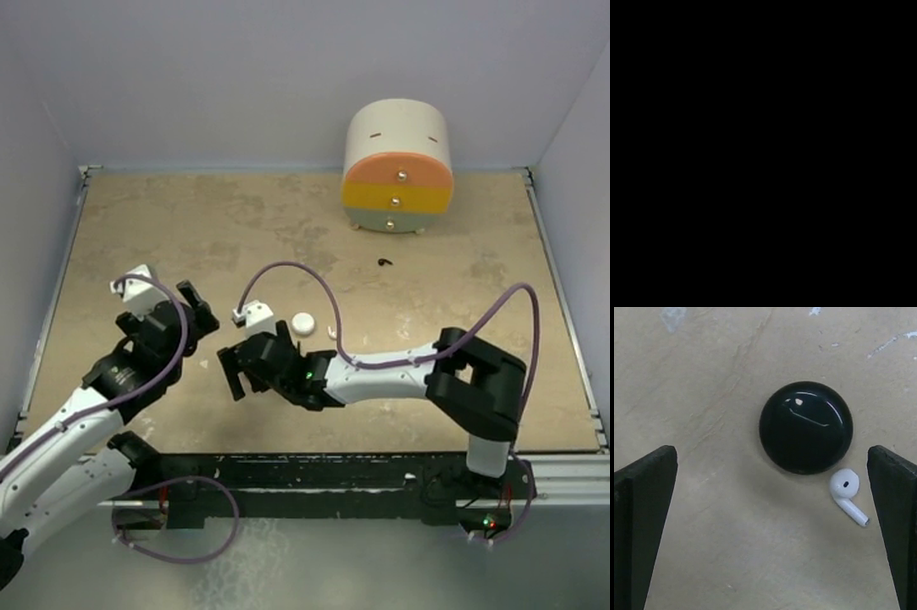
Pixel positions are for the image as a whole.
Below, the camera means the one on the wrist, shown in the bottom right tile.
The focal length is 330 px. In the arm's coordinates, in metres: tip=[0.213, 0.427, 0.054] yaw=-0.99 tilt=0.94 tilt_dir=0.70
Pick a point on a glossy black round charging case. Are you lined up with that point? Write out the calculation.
Glossy black round charging case: pixel (804, 427)
Where the gripper would land, going straight down: (779, 450)
Error right in the image ~ 0.014 m
Error up in the image ~ 0.011 m
Image right, in the arm's axes = (cos(yaw), sin(yaw)) = (cos(-0.99), sin(-0.99)) = (0.549, -0.836)
Image up, in the arm's axes = (-sin(yaw), cos(yaw)) = (0.836, 0.549)
Move = error right * image right + error up * image up = 0.014 * (0.549, -0.836) + 0.011 * (0.836, 0.549) = (0.017, -0.006) m
Target = tip + move = (0.213, 0.427) + (0.017, -0.006) = (0.230, 0.421) m
Distance to move = sqrt(0.017**2 + (-0.006)**2) = 0.018 m
Lined up (within 0.02 m)? 0.018 < 0.02, so yes
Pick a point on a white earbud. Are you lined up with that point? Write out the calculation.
White earbud: pixel (847, 494)
Where the gripper would land, going straight down: (779, 450)
Error right in the image ~ 0.034 m
Error up in the image ~ -0.023 m
Image right, in the arm's axes = (cos(yaw), sin(yaw)) = (cos(-0.99), sin(-0.99)) = (0.549, -0.836)
Image up, in the arm's axes = (-sin(yaw), cos(yaw)) = (0.836, 0.549)
Move = error right * image right + error up * image up = 0.034 * (0.549, -0.836) + (-0.023) * (0.836, 0.549) = (-0.001, -0.041) m
Target = tip + move = (0.213, 0.427) + (-0.001, -0.041) = (0.212, 0.386) m
Distance to move = sqrt((-0.001)**2 + (-0.041)**2) = 0.041 m
Lined up (within 0.02 m)? 0.041 >= 0.02, so no
